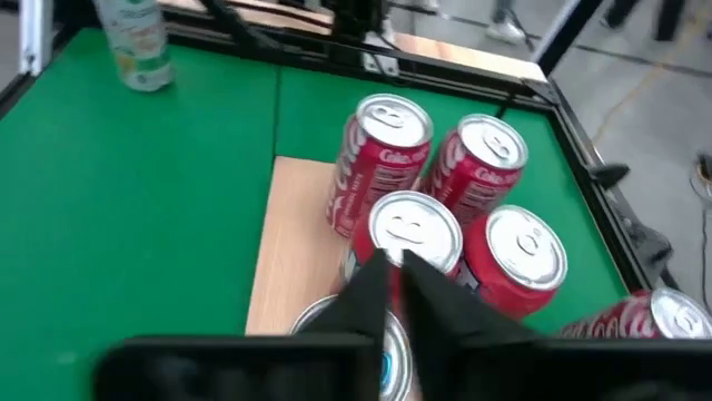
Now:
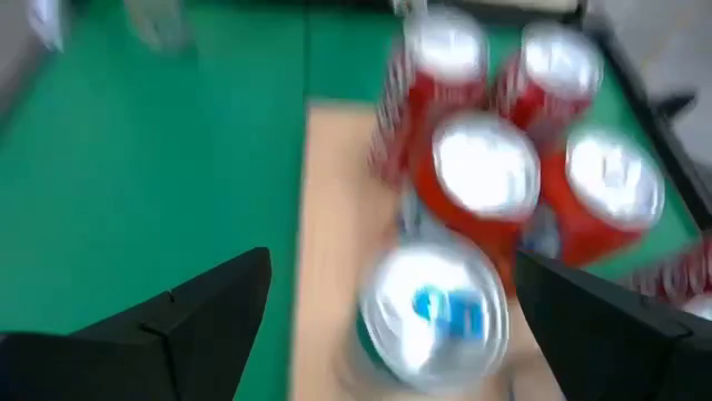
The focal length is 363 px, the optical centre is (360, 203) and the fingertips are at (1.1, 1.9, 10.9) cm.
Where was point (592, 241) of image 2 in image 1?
[504, 303]
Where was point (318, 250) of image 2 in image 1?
[270, 293]
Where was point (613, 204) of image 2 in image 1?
[524, 271]
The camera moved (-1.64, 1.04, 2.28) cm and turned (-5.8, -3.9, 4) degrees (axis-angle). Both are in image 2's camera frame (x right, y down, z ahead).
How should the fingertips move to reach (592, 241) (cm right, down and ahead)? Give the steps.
In image 1: (504, 303)
Lens distortion: small
Without the rotation = (504, 303) rotated by (5.8, 3.9, -4) degrees = (535, 256)
Parallax in x = 535 - 592 = -57 px
Pixels from centre = 535 - 360 = 175 px
Depth = (focal length · move right - pixels from centre · move ahead) / parallax = (363 · (-1.64) - 175 · 2.28) / (-57) = (-595.32 - 399) / (-57) = -994.32 / (-57) = 17.4 cm
Right of the camera ≈ 11.3 cm
Down from the camera ≈ 1.8 cm
From the fingertips = (right, down, depth) - fingertips = (11.3, 1.8, 17.4) - (1.1, 1.9, 10.9) = (10.2, -0.1, 6.5) cm
Between the fingers? no
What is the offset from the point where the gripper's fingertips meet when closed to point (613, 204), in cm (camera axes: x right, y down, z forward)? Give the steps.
In image 1: (524, 271)
Lens distortion: small
Without the rotation = (524, 271) rotated by (5.8, 3.9, -4) degrees = (556, 223)
Parallax in x = 556 - 613 = -57 px
Pixels from centre = 556 - 360 = 196 px
Depth = (focal length · move right - pixels from centre · move ahead) / parallax = (363 · (-1.64) - 196 · 2.28) / (-57) = (-595.32 - 446.88) / (-57) = -1042.2 / (-57) = 18.3 cm
Right of the camera ≈ 13.0 cm
Down from the camera ≈ 0.1 cm
From the fingertips = (right, down, depth) - fingertips = (13.0, 0.1, 18.3) - (1.1, 1.9, 10.9) = (11.9, -1.8, 7.4) cm
Between the fingers? no
